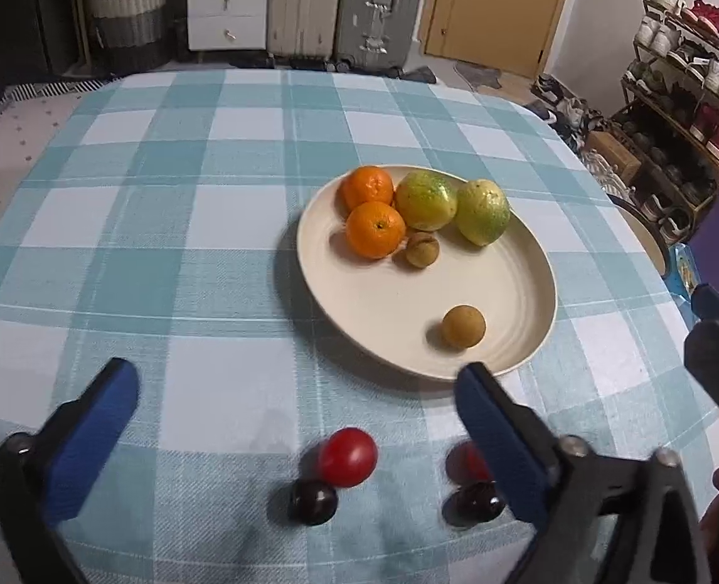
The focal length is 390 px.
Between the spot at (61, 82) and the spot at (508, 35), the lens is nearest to the spot at (61, 82).
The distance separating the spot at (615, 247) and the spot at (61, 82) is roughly 8 ft.
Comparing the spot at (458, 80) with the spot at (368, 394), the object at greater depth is the spot at (458, 80).
